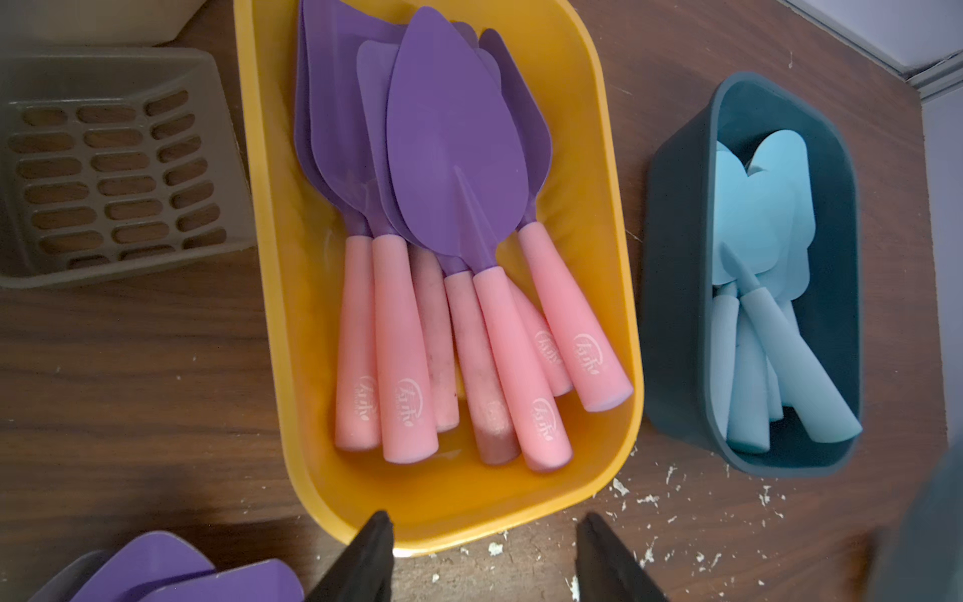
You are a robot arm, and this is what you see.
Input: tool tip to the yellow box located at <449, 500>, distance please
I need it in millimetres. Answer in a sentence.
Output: The distance from the fingertips to the yellow box located at <449, 500> is 68 mm.
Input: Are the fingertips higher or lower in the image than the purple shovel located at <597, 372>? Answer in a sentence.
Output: The fingertips are lower in the image.
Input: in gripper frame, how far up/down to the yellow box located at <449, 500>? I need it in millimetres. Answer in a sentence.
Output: For the arm to point straight at the yellow box located at <449, 500>, its up/down shift in the tool frame is 53 mm down.
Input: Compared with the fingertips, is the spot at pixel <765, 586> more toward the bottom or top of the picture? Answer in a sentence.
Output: The spot at pixel <765, 586> is nearer the bottom of the picture than the fingertips.
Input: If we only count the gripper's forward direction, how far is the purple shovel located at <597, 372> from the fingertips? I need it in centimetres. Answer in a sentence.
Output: To be level with the purple shovel located at <597, 372>, the gripper must still advance 7.5 cm.
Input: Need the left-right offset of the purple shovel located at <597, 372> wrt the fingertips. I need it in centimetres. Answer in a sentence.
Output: The left/right displacement of the purple shovel located at <597, 372> relative to the tool tip is 5.8 cm to the right.
